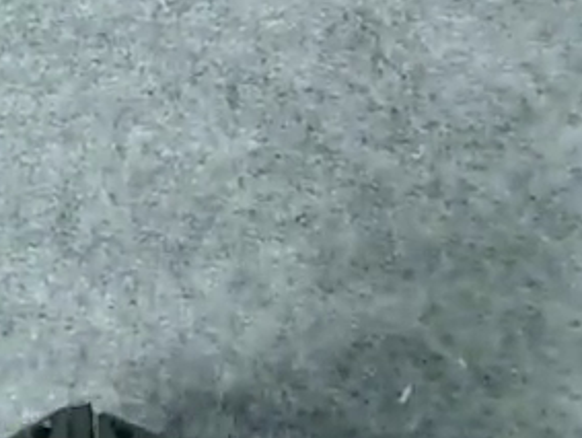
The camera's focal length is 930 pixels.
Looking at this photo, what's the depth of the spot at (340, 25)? 8.7 in
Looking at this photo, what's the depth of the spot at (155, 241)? 7.4 in
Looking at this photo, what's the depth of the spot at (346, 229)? 7.7 in
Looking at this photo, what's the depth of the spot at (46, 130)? 7.8 in
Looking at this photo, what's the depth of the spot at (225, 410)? 6.8 in
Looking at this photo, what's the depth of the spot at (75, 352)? 6.9 in
